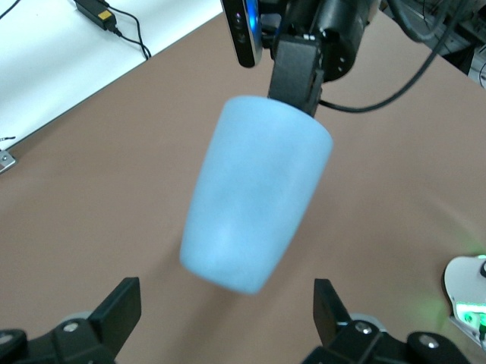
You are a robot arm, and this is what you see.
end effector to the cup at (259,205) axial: 0.031 m
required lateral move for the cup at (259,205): right
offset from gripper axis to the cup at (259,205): right by 0.019 m, up by 0.047 m
